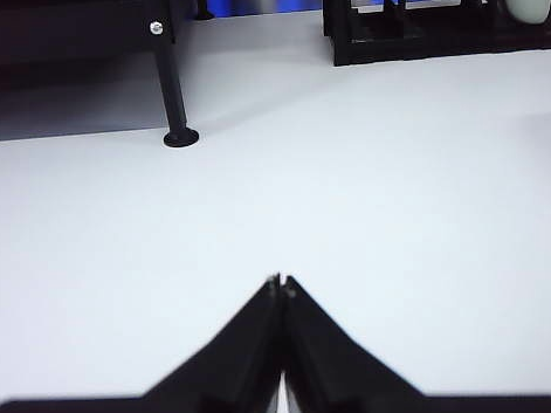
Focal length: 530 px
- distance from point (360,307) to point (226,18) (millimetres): 560
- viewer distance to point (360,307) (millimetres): 274
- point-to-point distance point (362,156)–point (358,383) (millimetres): 323
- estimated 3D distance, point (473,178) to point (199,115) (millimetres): 241
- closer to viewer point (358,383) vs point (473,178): point (358,383)
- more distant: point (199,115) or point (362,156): point (199,115)
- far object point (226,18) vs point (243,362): point (226,18)
